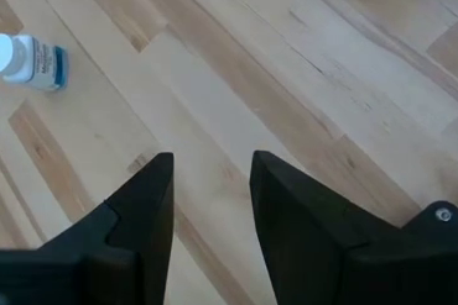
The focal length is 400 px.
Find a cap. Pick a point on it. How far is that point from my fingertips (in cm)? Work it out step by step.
Where the fingertips would meet: at (217, 171), depth ≈ 10.9 cm
Cap: at (1, 50), depth ≈ 38.4 cm
Ahead = object depth - fingertip depth = 38.4 - 10.9 = 27.5 cm
Right of the fingertips ≈ -18.1 cm
Down from the fingertips ≈ -7.1 cm
Straight-line distance = √(ahead² + right² + down²) = √(27.5² + (-18.1)² + (-7.1)²) = 33.7 cm
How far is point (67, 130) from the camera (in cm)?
44.3
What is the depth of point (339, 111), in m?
0.332
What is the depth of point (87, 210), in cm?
41.9
